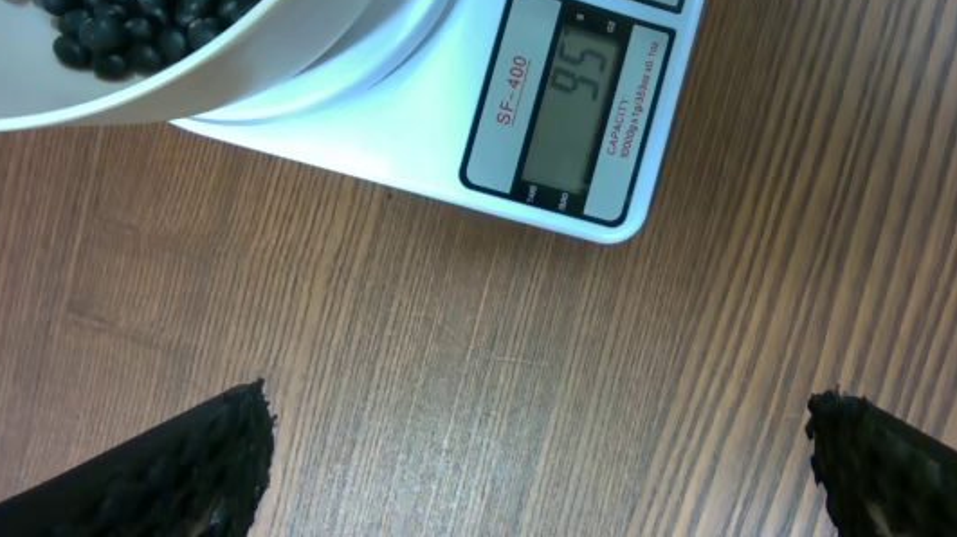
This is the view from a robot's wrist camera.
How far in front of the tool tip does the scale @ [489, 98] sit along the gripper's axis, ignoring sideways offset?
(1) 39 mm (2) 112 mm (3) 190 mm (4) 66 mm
(2) 112 mm
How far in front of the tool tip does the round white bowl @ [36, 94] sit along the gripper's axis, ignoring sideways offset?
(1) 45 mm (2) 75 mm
(2) 75 mm
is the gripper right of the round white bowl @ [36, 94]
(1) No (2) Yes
(2) Yes
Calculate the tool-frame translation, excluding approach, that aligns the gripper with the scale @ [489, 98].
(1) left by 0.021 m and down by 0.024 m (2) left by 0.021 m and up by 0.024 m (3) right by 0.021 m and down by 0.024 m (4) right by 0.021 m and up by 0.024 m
(2) left by 0.021 m and up by 0.024 m
